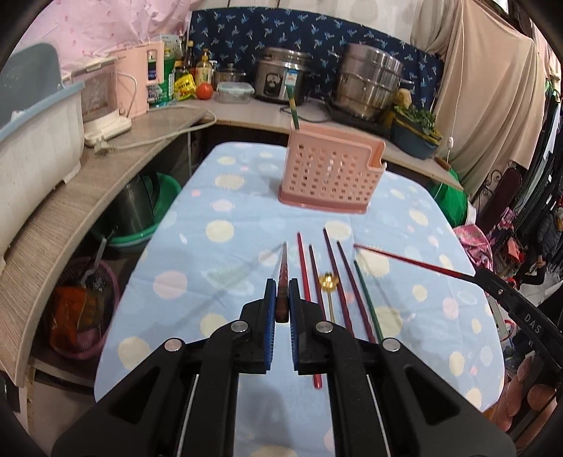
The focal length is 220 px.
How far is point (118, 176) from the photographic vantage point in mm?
286

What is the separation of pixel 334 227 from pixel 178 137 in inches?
22.64

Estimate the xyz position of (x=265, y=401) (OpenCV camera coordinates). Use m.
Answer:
(-0.018, 0.183, 0.173)

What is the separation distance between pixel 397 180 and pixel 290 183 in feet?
1.355

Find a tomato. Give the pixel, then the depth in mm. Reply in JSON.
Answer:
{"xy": [204, 91], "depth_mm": 733}

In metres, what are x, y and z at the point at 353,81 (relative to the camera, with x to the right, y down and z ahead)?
(0.275, -0.572, 0.666)

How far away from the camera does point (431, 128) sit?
63.5cm

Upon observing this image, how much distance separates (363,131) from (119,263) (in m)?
1.012

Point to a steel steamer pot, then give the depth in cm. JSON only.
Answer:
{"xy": [369, 84], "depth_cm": 64.5}

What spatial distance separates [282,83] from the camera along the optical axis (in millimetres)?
750

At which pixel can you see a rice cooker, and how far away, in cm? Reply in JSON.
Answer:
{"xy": [282, 76], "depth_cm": 72.9}

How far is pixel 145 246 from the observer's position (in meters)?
0.510

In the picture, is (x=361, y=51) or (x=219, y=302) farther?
(x=361, y=51)

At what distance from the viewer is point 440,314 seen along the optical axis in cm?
27.2

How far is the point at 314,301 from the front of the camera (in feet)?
0.896

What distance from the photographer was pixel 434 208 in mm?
525

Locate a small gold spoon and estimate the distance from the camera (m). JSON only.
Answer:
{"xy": [328, 281], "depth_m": 0.287}

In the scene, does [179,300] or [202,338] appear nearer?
[202,338]

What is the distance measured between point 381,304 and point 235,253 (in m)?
0.229

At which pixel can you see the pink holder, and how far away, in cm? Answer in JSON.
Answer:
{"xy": [331, 172], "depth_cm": 35.9}

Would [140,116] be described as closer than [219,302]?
No

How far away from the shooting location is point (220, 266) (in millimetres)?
287

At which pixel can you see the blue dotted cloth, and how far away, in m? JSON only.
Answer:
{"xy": [225, 218], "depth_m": 0.354}
